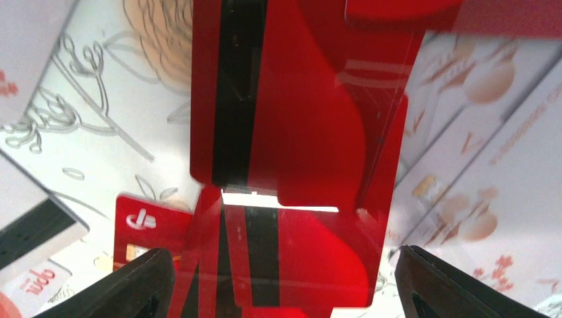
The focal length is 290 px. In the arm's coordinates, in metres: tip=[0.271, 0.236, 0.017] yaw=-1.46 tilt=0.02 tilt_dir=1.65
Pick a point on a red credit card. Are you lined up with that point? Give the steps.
Red credit card: at (151, 223)
Going straight down, the gripper lands at: (288, 247)
Offset right in the image ≈ -0.050 m
Offset up in the image ≈ 0.008 m
Image right, in the arm's axes = (cos(yaw), sin(yaw)) = (cos(-1.46), sin(-1.46)) = (0.111, -0.994)
Image up, in the arm's axes = (-sin(yaw), cos(yaw)) = (0.994, 0.111)
Move = offset right * image right + offset up * image up = -0.050 * (0.111, -0.994) + 0.008 * (0.994, 0.111) = (0.002, 0.051) m
Target = tip + move = (0.271, 0.236) + (0.002, 0.051) = (0.273, 0.287) m
Distance to move = sqrt(0.002^2 + 0.051^2) = 0.051 m
Lined up (within 0.02 m)? 0.051 >= 0.02, so no
